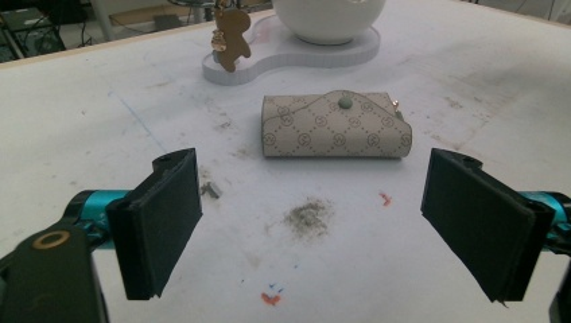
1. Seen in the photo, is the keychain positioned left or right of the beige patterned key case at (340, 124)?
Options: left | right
left
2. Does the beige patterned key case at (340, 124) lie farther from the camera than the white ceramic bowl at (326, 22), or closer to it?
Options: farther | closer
closer
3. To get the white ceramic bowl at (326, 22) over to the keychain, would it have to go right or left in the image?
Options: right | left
left
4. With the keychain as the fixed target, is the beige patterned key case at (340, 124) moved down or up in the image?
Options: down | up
up
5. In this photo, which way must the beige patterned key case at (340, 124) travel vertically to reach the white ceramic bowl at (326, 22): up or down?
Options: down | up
up
